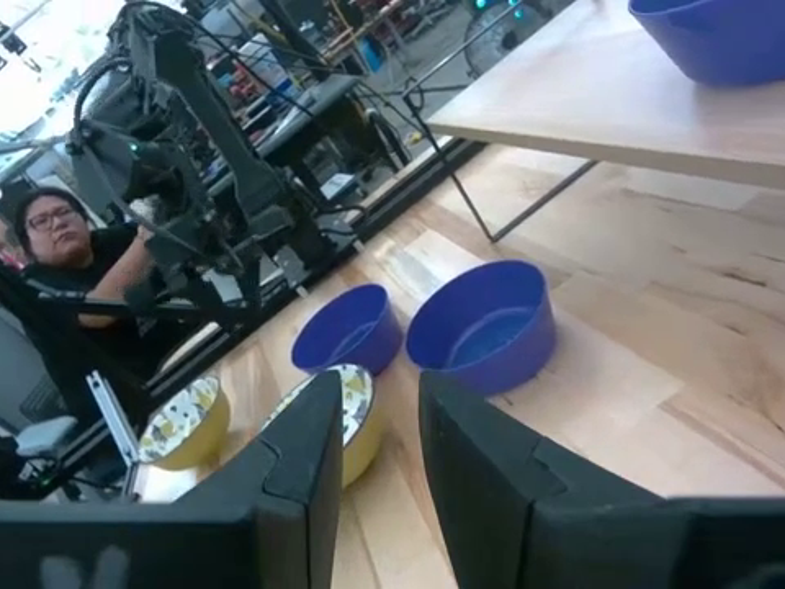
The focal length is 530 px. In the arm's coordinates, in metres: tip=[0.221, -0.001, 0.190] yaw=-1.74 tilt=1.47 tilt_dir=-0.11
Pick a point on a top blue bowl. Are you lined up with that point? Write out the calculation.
Top blue bowl: pixel (736, 41)
Where the gripper would land if it went straight down: below the image
Error right in the image ≈ 0.151 m
Error up in the image ≈ 0.127 m
Image right, in the arm's axes = (cos(yaw), sin(yaw)) = (cos(-1.74), sin(-1.74)) = (-0.168, -0.986)
Image up, in the arm's axes = (-sin(yaw), cos(yaw)) = (0.986, -0.168)
Move = error right × image right + error up × image up = 0.151 × (-0.168, -0.986) + 0.127 × (0.986, -0.168) = (0.100, -0.170) m
New position = tip + move = (0.221, -0.001) + (0.100, -0.170) = (0.321, -0.171) m
Distance to move = √(0.100² + (-0.170)²) = 0.197 m
Lined up (within 0.02 m)? 0.197 ≥ 0.02, so no
